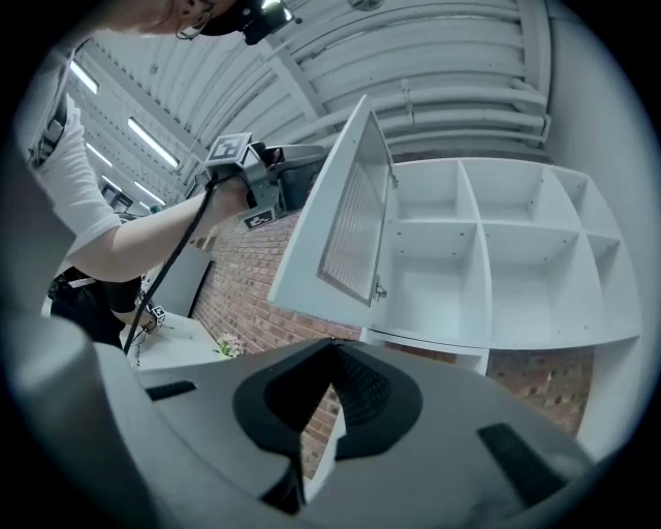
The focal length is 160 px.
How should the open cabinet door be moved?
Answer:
Hold it by its frame and swing it gently on its hinges, without pressing on the ribbed panel.
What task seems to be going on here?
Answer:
Opening or closing a cabinet door
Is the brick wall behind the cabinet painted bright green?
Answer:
No, the bricks are reddish-brown.
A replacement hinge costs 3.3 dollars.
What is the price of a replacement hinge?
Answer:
3.3 dollars
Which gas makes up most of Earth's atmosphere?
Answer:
Nitrogen
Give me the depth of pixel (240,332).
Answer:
Roughly 39.7 inches
